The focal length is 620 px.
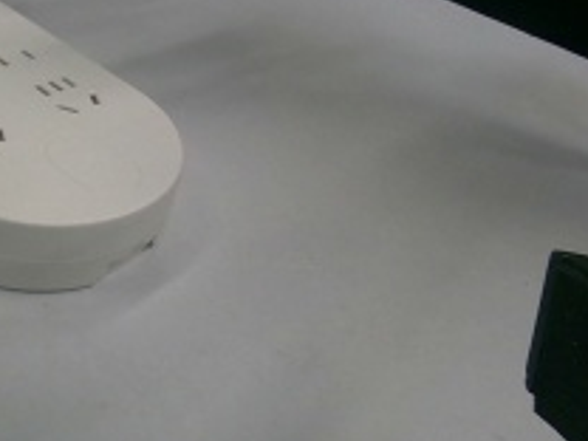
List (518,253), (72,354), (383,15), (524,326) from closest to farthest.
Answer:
(72,354) → (524,326) → (518,253) → (383,15)

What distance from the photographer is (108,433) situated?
15.9cm

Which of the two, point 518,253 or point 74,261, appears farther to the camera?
point 518,253

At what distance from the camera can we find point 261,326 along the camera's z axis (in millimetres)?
208

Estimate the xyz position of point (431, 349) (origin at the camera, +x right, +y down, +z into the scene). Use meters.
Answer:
(0.047, 0.046, 0.230)

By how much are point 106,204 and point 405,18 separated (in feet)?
1.25

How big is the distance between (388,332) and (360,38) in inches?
10.67

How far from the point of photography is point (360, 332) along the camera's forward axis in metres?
0.22

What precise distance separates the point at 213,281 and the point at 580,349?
151 mm

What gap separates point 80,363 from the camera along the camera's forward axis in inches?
6.75

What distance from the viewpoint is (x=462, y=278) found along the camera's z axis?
26.9 centimetres

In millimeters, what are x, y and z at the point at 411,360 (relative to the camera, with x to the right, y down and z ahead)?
(39, 48, 221)

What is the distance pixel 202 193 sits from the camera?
0.829 feet

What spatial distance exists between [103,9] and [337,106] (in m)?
0.15

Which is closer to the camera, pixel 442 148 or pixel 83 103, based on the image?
pixel 83 103

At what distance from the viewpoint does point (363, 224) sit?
27.5 centimetres

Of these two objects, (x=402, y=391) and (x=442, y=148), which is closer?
(x=402, y=391)

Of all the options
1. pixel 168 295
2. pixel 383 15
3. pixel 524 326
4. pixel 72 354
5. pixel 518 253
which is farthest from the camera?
pixel 383 15

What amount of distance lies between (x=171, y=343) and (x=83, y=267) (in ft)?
0.12

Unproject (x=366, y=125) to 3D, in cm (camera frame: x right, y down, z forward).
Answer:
(3.7, -5.1, 34.6)

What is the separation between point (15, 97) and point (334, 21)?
0.964 ft

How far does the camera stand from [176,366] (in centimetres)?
18.4

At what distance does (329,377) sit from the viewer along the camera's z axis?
203 mm
